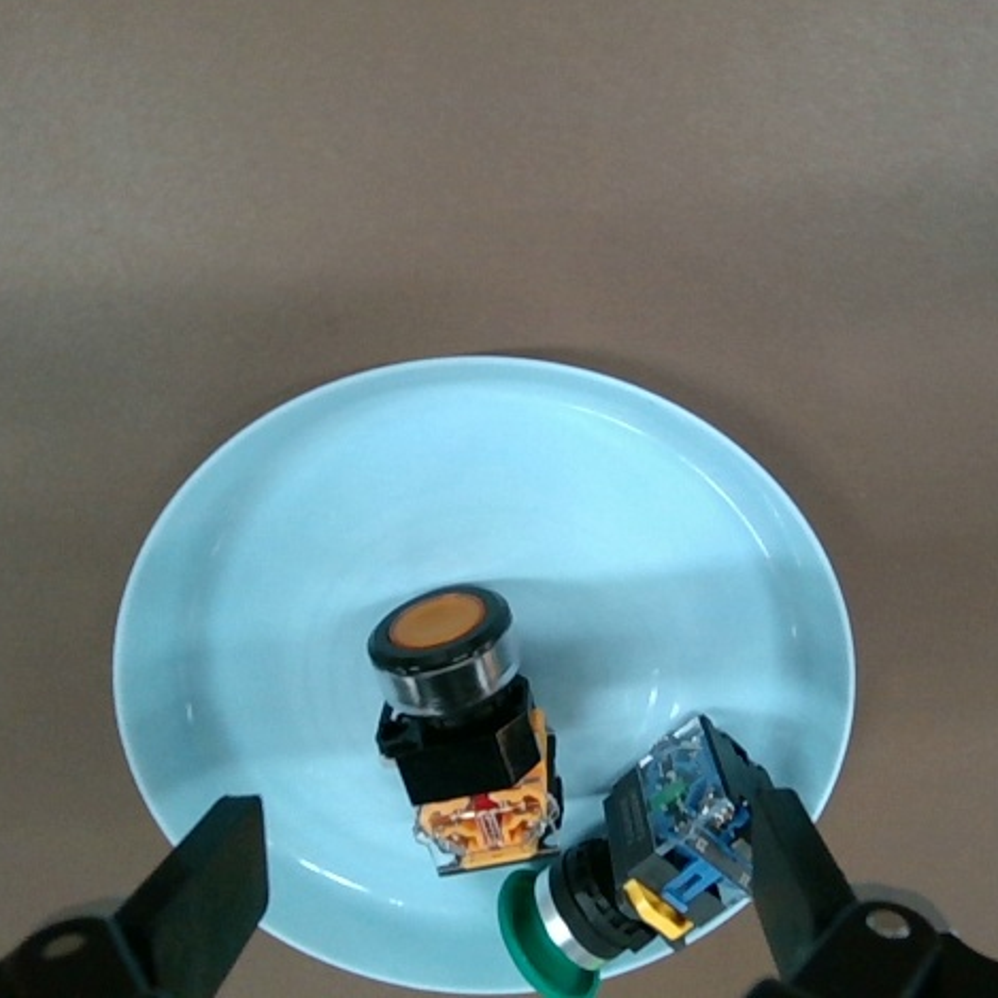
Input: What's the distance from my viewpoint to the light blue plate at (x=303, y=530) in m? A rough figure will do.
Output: 0.21 meters
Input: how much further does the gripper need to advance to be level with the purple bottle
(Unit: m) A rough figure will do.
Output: no purple bottle in view
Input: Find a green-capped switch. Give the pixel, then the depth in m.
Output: (x=637, y=871), 0.21 meters
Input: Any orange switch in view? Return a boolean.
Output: true
